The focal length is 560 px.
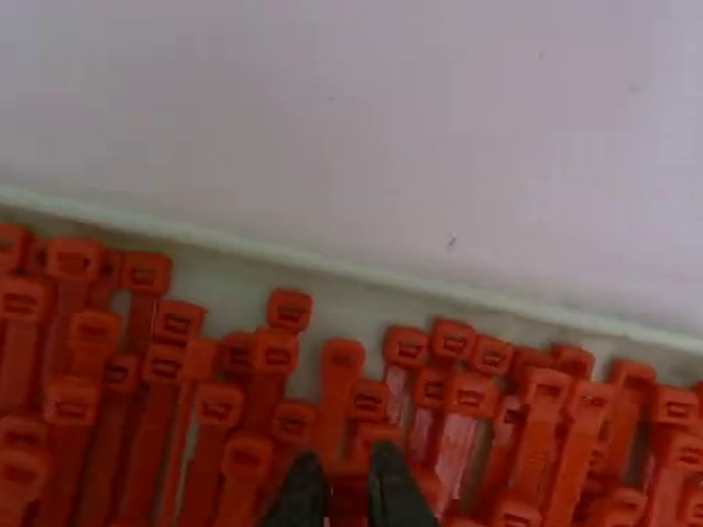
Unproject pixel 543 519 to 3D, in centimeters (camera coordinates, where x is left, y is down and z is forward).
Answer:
(-4.4, 5.8, 12.5)

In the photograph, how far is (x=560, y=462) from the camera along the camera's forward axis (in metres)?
0.123

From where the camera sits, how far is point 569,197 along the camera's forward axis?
13.9 cm

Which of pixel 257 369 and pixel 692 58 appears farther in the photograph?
pixel 692 58

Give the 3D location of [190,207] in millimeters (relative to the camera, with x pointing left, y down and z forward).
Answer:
(36, -12, 124)

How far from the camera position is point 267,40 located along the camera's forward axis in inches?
5.09

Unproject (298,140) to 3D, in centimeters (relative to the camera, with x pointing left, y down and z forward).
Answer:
(1.2, -2.8, 12.9)

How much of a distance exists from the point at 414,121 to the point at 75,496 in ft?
0.364

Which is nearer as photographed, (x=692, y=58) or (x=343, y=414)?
(x=343, y=414)

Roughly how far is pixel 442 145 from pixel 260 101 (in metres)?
0.045

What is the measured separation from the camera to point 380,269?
0.122 metres

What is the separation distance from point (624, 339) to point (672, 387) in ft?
0.049

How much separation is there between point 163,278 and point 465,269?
0.068m

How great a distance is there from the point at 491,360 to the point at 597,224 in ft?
0.149

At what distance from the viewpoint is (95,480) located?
11.2cm

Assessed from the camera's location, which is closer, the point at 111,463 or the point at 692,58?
the point at 111,463

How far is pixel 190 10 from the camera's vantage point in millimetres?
127

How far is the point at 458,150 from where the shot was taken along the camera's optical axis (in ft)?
0.443

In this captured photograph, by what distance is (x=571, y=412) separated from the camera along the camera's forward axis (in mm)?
122

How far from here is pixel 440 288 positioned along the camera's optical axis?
0.403ft

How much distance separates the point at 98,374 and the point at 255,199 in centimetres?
5.0
